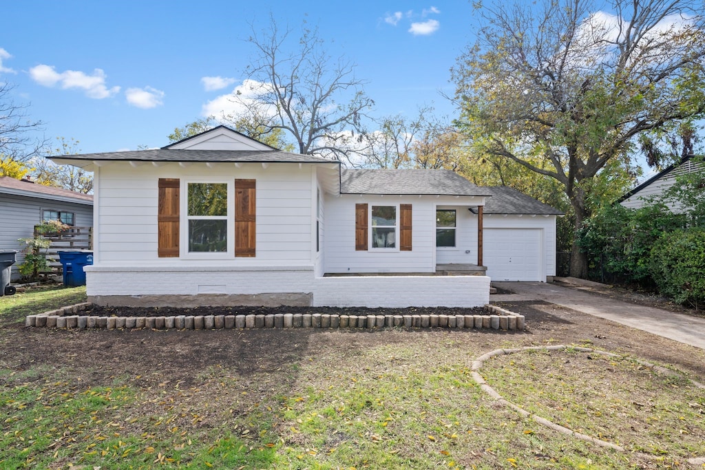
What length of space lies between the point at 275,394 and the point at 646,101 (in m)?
14.9

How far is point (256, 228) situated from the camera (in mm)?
7375

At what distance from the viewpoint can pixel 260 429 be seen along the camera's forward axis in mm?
2889

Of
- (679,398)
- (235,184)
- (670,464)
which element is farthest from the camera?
(235,184)

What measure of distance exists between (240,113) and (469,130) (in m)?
13.2

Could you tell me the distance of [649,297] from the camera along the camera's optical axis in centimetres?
1020

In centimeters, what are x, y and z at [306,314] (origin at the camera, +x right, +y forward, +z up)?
(-82, 626, -140)

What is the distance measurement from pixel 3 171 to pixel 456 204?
24.5m

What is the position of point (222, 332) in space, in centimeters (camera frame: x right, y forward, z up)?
(-214, 586, -160)

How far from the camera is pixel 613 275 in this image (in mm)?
13023

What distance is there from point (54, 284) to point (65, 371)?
10.0 m

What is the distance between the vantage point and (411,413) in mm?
3129

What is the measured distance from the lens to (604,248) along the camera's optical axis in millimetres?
12820

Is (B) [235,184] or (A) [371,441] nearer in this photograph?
(A) [371,441]

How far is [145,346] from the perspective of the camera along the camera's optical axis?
5105mm

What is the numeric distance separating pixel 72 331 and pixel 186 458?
15.7 ft

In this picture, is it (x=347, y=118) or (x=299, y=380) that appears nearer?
(x=299, y=380)

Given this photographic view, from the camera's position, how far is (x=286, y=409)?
321cm

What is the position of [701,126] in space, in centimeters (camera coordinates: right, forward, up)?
(1182, 1204, 366)

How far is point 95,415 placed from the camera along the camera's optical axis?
3.11 metres

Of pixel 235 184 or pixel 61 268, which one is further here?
pixel 61 268

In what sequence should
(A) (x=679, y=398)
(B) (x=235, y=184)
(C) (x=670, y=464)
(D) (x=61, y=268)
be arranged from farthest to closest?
(D) (x=61, y=268)
(B) (x=235, y=184)
(A) (x=679, y=398)
(C) (x=670, y=464)

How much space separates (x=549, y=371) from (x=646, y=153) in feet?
43.1
